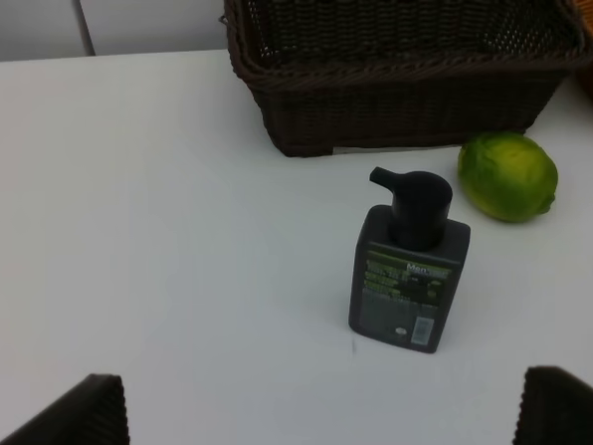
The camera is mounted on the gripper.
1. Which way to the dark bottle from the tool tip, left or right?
right
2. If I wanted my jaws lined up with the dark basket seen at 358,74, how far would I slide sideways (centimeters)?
3.8 to the right
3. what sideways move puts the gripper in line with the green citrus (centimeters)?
15.3 to the right
